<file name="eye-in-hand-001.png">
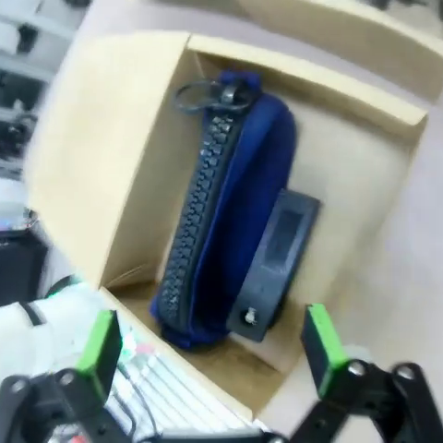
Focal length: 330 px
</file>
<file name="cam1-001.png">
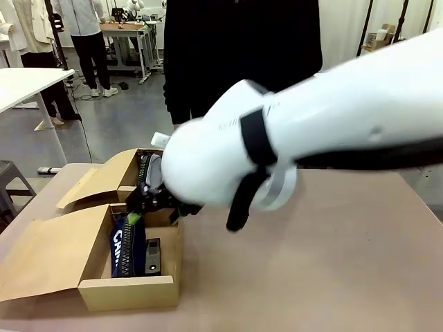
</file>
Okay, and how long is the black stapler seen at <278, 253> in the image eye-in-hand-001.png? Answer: 13 cm
